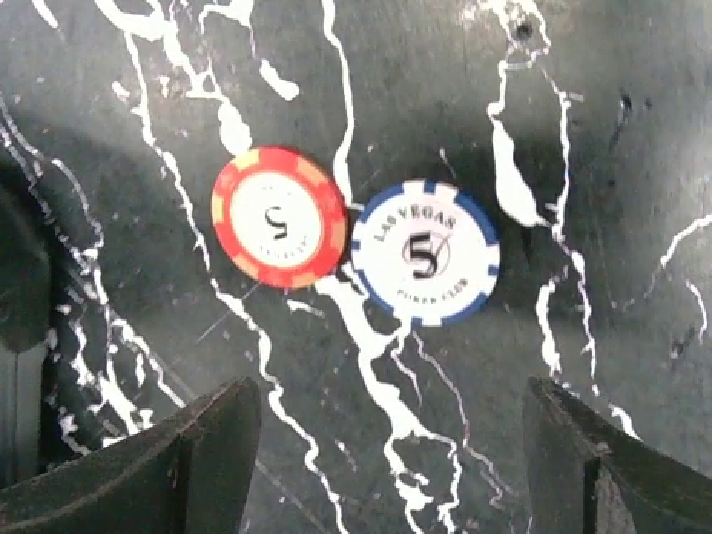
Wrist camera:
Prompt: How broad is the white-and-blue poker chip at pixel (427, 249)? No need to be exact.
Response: about 4 cm

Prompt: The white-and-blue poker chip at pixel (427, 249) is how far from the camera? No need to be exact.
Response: about 17 cm

